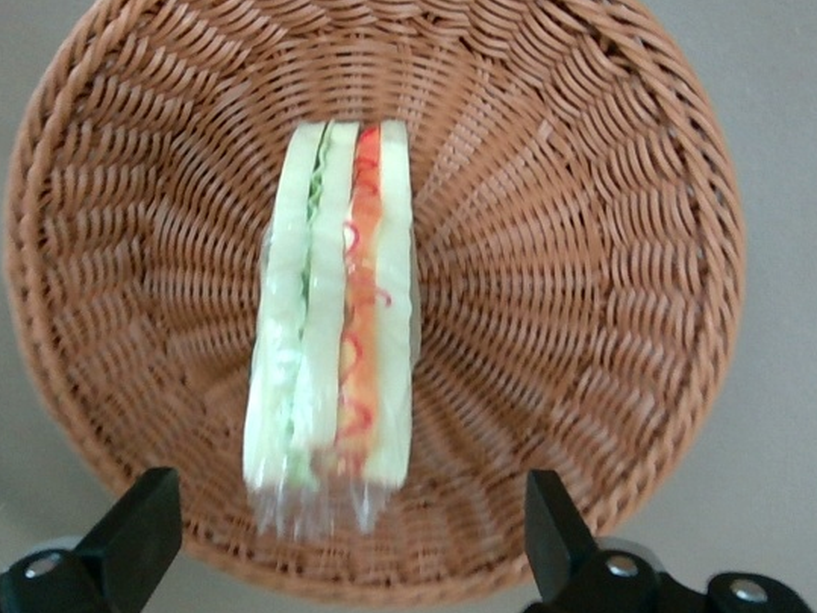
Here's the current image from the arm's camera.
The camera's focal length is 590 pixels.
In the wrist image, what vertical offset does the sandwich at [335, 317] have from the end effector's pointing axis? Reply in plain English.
Offset is 3.9 cm up.
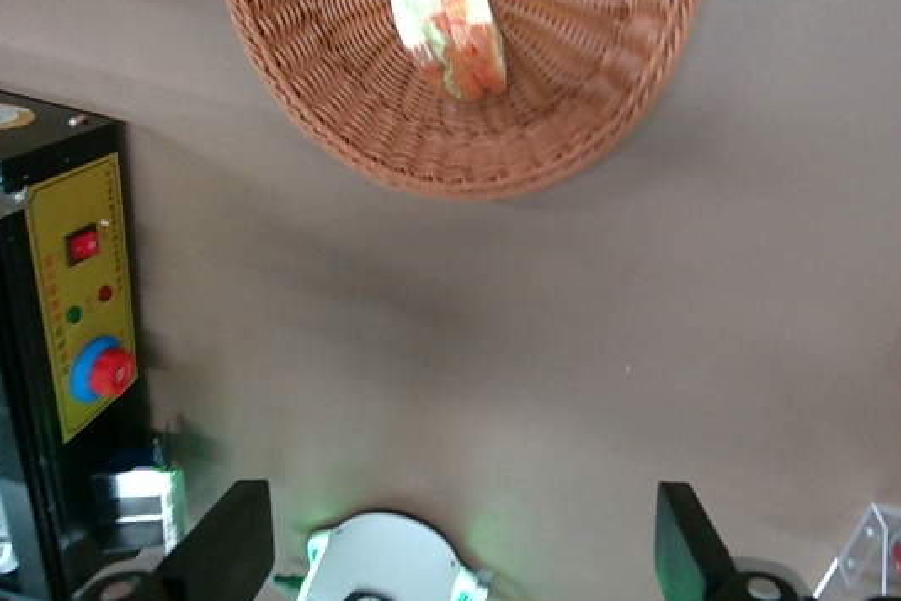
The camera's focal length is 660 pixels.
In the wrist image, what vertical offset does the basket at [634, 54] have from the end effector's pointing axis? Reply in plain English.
Offset is 15.3 cm up.
